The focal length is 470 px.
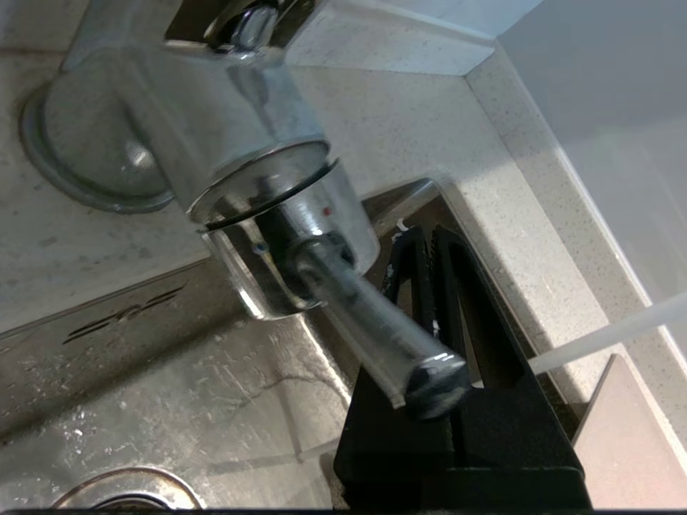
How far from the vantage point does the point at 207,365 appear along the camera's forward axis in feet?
1.355

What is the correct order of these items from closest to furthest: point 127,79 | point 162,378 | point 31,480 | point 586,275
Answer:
point 127,79 < point 31,480 < point 162,378 < point 586,275

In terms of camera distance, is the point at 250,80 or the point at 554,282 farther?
the point at 554,282

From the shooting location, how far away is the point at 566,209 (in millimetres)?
481

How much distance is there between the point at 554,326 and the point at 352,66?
0.262 m

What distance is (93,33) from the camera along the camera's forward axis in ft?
0.461

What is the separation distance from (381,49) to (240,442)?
0.335m

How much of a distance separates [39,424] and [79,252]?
19.6 cm

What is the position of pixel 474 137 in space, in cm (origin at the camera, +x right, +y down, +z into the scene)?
(13.0, -11.8, 45.5)

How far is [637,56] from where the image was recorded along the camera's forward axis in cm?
41.4

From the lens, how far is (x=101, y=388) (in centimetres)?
33.5

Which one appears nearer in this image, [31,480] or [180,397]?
[31,480]

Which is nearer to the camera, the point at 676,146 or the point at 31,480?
the point at 31,480

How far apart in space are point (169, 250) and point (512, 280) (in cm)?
26.9

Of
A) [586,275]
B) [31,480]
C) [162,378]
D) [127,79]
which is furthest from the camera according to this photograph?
[586,275]

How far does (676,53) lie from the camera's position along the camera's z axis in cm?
39.8

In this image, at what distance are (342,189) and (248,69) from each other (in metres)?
0.043

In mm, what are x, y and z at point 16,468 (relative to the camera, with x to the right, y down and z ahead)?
(-196, 128, 301)

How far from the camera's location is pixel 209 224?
5.44 inches

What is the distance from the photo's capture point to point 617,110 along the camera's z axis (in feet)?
1.422

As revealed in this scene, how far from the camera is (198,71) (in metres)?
0.132

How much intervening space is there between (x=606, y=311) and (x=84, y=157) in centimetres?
49.4

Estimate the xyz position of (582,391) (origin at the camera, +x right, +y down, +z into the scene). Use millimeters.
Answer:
(195, 109, 362)
